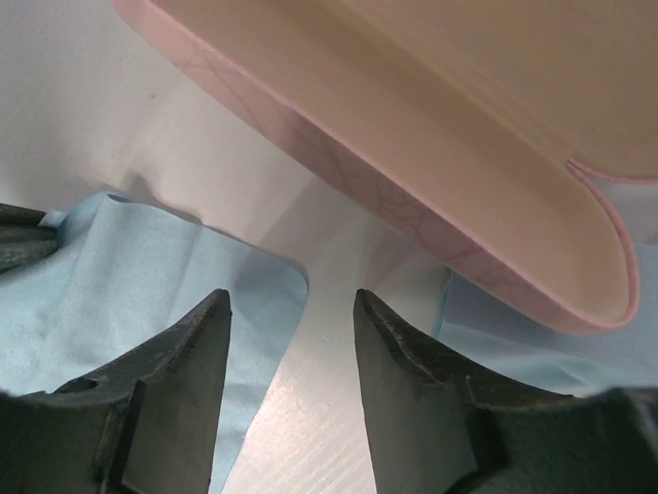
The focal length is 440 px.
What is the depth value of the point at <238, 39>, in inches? The point at <238, 39> sits about 4.1 in away.
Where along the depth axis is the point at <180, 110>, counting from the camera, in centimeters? The point at <180, 110> sits about 14.3 cm away.
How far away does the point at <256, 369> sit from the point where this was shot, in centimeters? Somewhere near 16.0 cm.
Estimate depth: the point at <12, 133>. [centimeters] The depth is 14.4 cm.
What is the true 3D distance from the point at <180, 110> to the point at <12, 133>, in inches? Roughly 2.4 in in a straight line.
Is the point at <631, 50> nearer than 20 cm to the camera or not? Yes.
